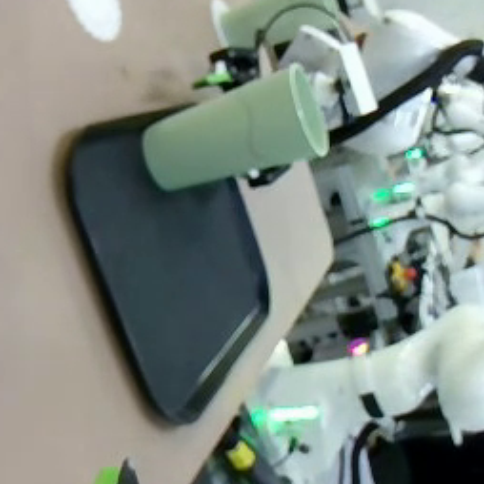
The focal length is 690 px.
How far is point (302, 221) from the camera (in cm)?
107.8
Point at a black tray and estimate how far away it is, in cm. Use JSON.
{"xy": [174, 256], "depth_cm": 65.0}
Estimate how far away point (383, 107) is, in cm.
72.7
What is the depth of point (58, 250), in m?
0.483
